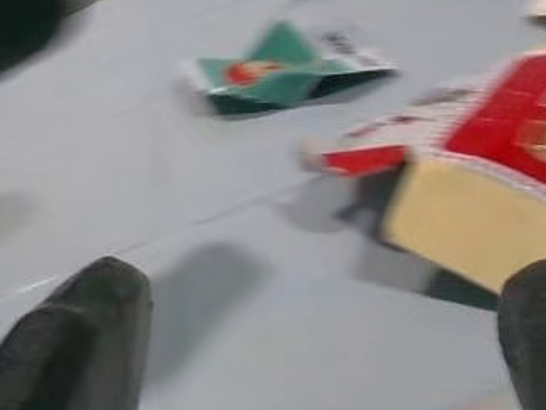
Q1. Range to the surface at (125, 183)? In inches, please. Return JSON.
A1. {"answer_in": 11.0}

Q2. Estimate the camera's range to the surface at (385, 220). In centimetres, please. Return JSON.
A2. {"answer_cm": 22.4}

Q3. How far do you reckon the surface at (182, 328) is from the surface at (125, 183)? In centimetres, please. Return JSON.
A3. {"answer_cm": 9.7}

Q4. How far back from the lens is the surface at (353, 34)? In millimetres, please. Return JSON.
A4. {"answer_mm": 333}

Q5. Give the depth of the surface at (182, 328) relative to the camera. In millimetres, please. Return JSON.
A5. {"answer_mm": 200}

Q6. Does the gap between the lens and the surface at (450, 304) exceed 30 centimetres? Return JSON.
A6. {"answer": false}

